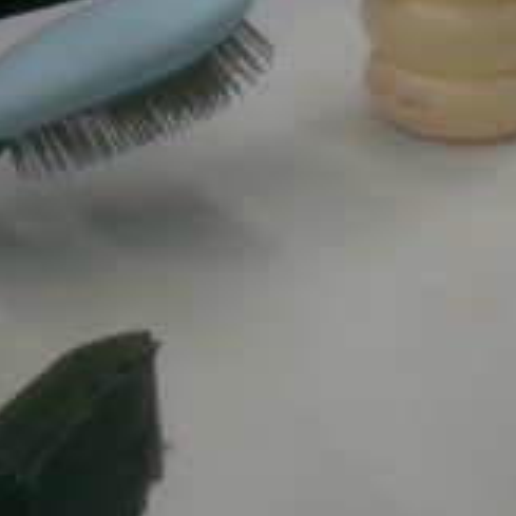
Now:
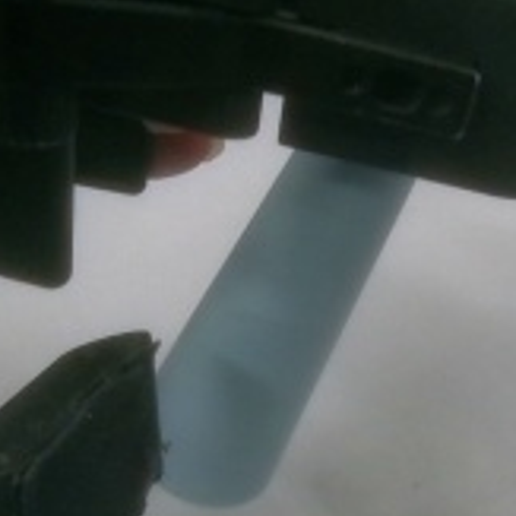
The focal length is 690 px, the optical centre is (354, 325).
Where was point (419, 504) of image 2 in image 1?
[42, 275]
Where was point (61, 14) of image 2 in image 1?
out of view
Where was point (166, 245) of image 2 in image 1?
out of view
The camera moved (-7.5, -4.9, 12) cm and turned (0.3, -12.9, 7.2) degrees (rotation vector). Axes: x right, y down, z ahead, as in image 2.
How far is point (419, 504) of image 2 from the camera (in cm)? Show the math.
Same point in image 1: (42, 275)
Lens distortion: small
Without the rotation = (42, 275) rotated by (-0.3, 12.9, -7.2) degrees = (211, 309)
Parallax in x = 211 - 419 = -208 px
Pixels from centre = 211 - 354 = -143 px
Depth = (focal length * move right - pixels from centre * move ahead) / parallax = (690 * (-7.5) - (-143) * 12) / (-208) = (-5175 - (-1716)) / (-208) = -3459 / (-208) = 16.6 cm
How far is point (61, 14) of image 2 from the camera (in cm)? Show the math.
Same point in image 1: out of view, so can't triangulate
Depth by eye: about 5.4 cm
